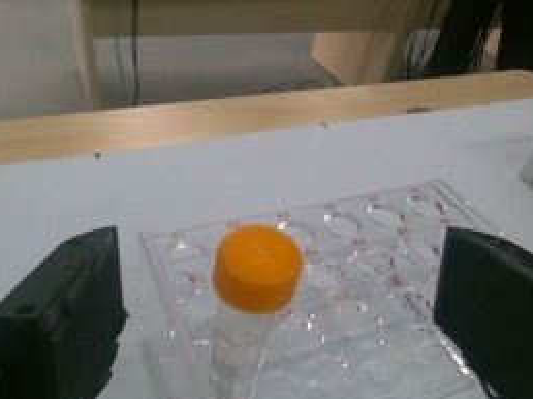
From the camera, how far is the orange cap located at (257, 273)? 10.3 centimeters.
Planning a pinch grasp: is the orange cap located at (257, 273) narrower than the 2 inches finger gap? Yes.
